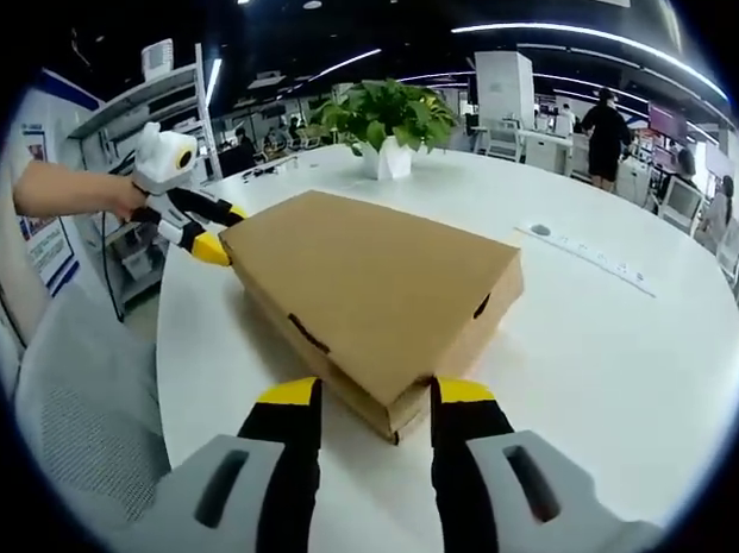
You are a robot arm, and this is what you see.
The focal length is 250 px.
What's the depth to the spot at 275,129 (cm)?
549.5 cm
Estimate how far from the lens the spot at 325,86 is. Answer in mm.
5339 mm
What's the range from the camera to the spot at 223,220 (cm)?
29.2 cm
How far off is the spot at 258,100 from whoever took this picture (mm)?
4935 mm
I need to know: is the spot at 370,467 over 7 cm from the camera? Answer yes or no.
yes
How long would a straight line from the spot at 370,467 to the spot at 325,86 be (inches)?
297.4 in
